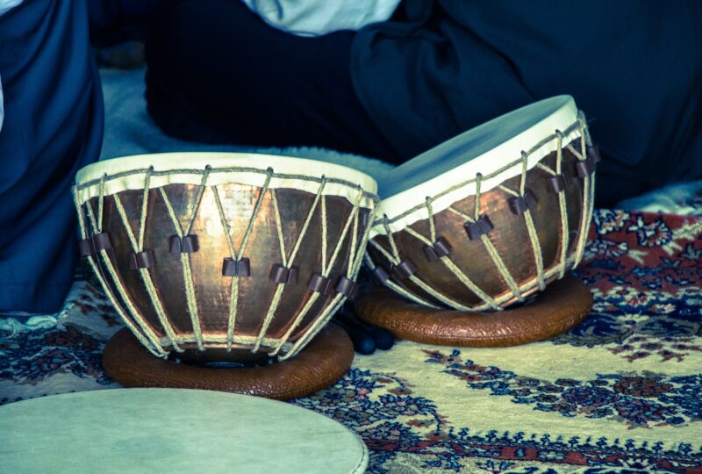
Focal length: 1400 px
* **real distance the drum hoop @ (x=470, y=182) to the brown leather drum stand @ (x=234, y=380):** 0.3 m
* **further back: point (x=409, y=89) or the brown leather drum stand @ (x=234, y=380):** point (x=409, y=89)
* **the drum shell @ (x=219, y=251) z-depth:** 1.3 m
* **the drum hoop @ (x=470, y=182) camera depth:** 1.4 m
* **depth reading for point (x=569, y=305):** 1.5 m
